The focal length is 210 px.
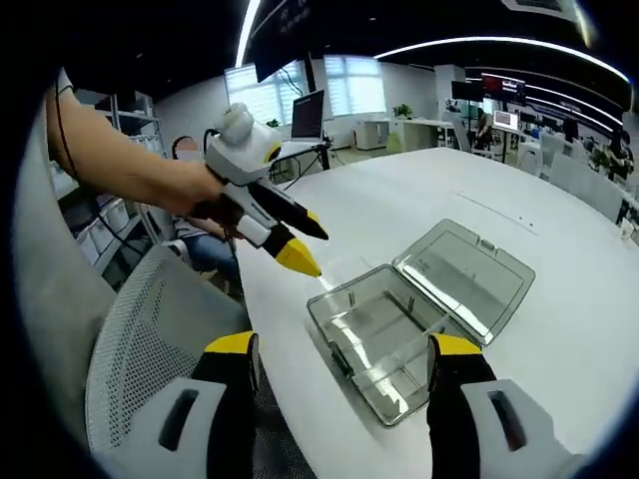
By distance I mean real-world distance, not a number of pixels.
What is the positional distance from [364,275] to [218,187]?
0.657ft

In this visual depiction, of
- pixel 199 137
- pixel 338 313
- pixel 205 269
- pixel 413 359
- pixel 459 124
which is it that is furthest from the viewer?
pixel 199 137

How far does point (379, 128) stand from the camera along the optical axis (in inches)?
161.20

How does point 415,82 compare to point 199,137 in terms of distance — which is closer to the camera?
point 199,137

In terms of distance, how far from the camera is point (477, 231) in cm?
36.9

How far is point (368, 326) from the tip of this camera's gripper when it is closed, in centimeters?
12.9

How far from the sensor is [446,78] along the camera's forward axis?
372.3 centimetres

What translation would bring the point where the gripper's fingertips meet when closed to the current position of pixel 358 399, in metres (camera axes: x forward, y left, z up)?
(0.043, -0.012, -0.104)

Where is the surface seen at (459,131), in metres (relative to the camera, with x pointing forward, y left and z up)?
(1.721, -1.308, 1.191)

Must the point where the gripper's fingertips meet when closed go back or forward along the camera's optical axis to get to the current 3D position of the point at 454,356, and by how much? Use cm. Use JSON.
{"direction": "back", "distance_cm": 4.9}

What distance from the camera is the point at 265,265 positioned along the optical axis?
37.3cm

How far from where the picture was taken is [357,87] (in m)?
3.797

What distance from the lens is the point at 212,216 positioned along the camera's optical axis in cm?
21.4

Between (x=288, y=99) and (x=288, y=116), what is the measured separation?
1.216 feet

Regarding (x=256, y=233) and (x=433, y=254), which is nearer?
(x=256, y=233)

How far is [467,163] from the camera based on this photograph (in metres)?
0.796

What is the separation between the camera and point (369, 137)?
4.137 metres

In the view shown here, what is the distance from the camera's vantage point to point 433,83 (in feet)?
13.786

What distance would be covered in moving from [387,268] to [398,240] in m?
0.134

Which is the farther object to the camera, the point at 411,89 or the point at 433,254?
the point at 411,89

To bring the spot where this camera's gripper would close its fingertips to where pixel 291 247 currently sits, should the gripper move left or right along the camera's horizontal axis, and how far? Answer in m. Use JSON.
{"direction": "left", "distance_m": 0.056}

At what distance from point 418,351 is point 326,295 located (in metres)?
0.126

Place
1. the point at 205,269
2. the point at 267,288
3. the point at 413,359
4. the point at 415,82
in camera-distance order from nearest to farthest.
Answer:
the point at 413,359 → the point at 267,288 → the point at 205,269 → the point at 415,82

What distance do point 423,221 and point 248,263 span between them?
374mm

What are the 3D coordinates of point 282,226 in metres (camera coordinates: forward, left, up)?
(0.212, 0.056, 0.018)

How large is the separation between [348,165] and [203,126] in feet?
12.110

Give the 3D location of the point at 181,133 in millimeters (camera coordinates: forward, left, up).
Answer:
(2693, 2863, 2036)
